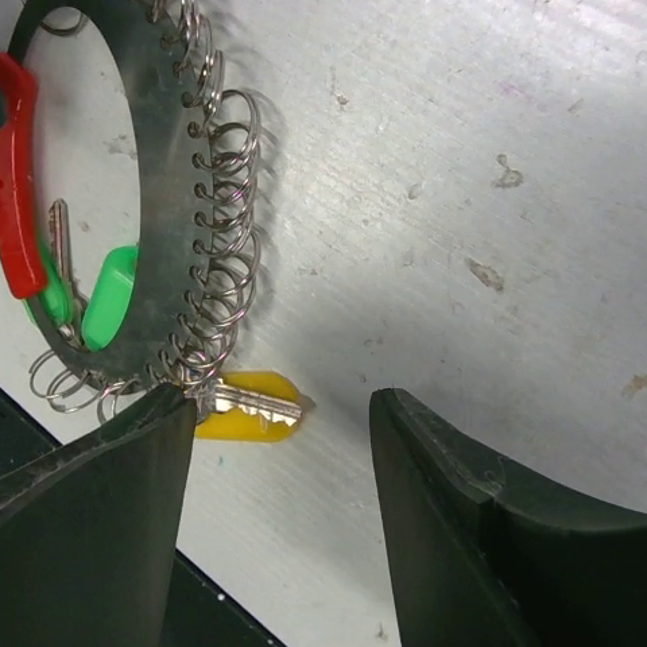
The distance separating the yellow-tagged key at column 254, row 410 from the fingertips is 3.7 centimeters.
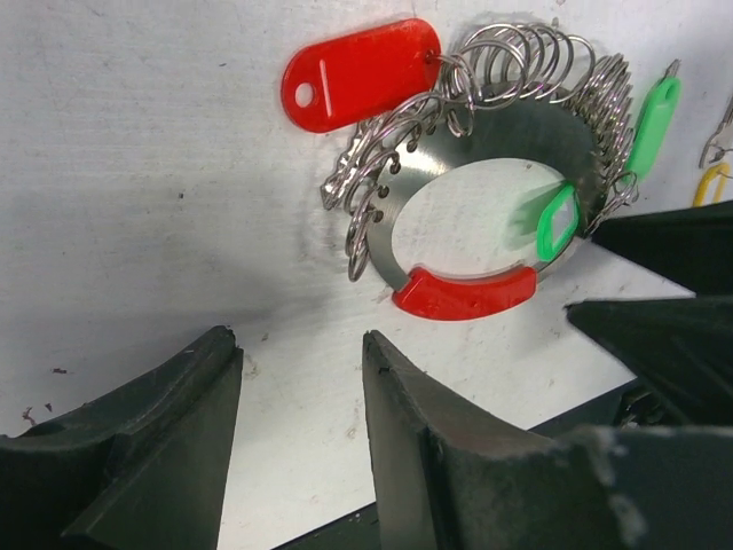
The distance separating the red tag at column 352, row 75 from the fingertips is 7.5 centimeters.
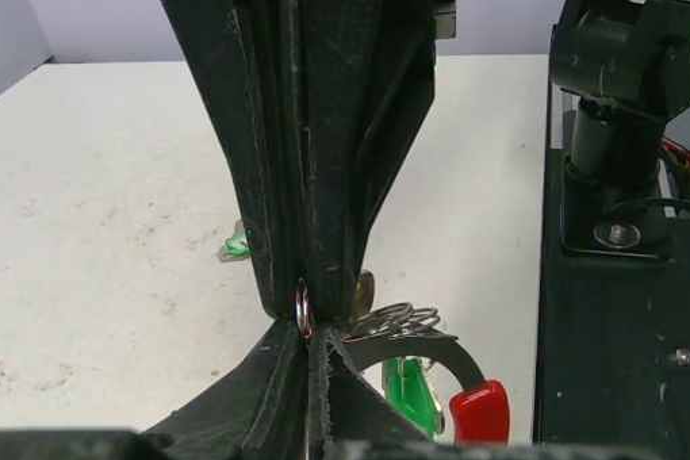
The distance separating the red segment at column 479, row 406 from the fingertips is 6.0 centimeters.
